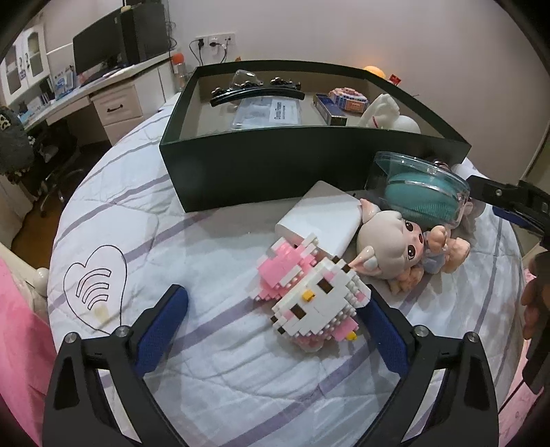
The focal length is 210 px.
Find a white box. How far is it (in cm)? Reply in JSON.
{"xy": [323, 217], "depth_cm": 11.3}
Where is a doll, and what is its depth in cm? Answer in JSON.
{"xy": [396, 240], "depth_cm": 9.2}
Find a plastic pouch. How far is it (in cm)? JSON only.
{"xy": [267, 113], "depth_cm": 15.8}
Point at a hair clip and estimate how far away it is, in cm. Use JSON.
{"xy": [254, 93], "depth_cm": 17.3}
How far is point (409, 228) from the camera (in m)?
0.10
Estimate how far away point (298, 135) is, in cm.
10.6
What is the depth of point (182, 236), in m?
0.12
